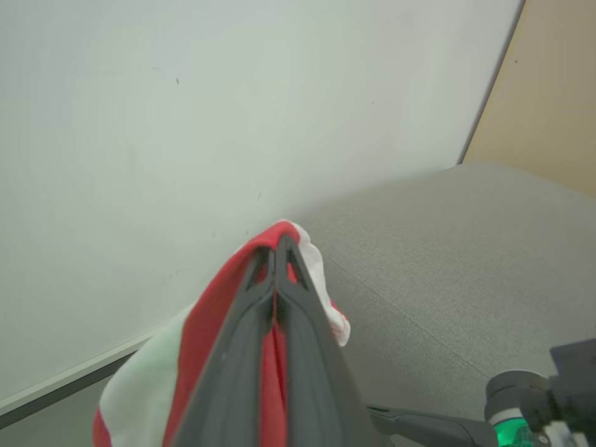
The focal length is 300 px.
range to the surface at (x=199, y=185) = 59 centimeters.
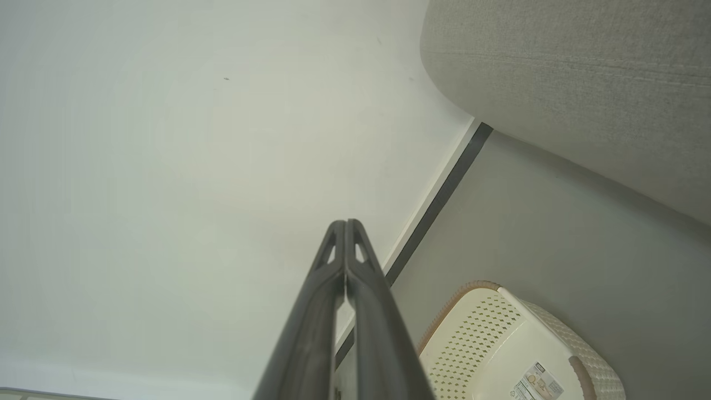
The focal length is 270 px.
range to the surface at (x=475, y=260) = 61 centimeters.
